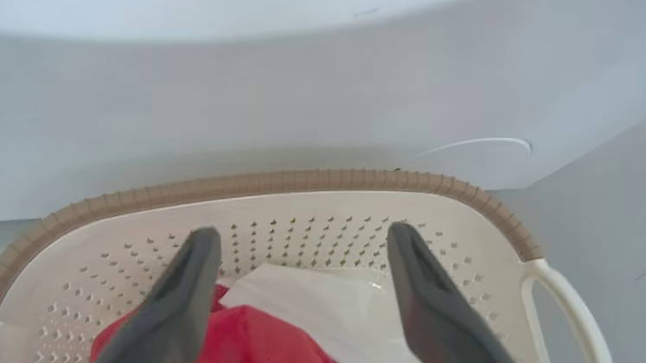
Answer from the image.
Operator: the camera and the spot at pixel (x=459, y=59) less than 30 cm apart?
Robot: yes
Operator: Range to the spot at pixel (x=156, y=355), in cm? A rough figure will do.
Robot: 7 cm
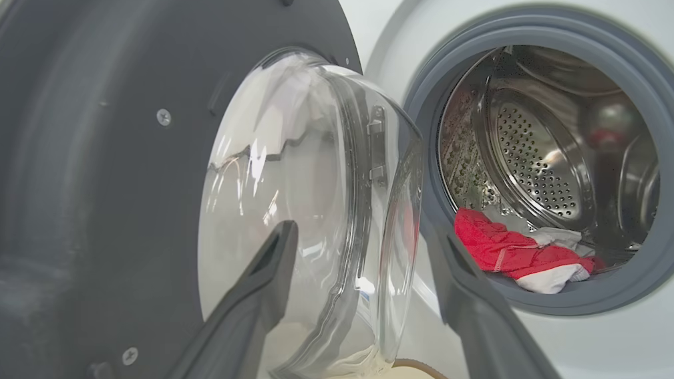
Operator: the camera and the spot at pixel (x=151, y=113) less than 30 cm apart?
Robot: yes
Operator: Range to the spot at pixel (x=463, y=146), in cm? A rough figure will do.
Robot: 72 cm
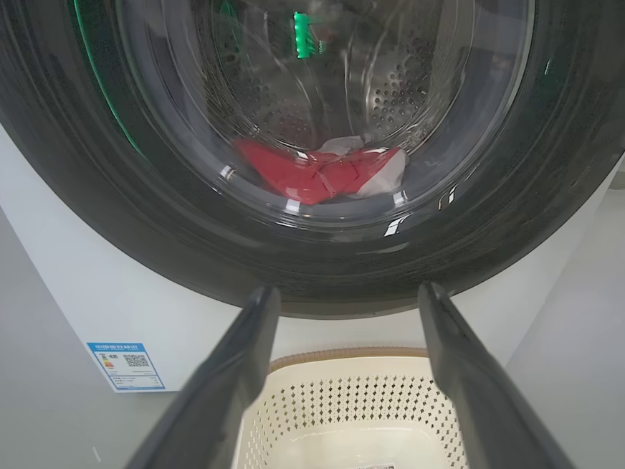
Operator: the camera and the spot at pixel (x=458, y=152) less than 20 cm apart?
Robot: no
Operator: Range to the spot at pixel (x=42, y=135), in cm? A rough figure will do.
Robot: 27 cm
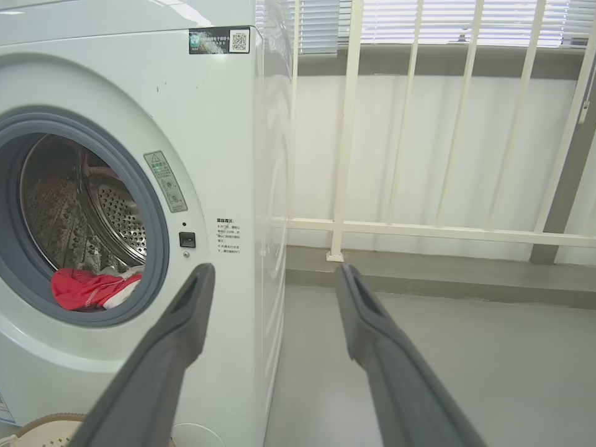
Operator: the camera and the spot at pixel (x=118, y=316) less than 29 cm apart?
Robot: no
Operator: Range to the spot at pixel (x=532, y=142), in cm? A rough figure will do.
Robot: 138 cm
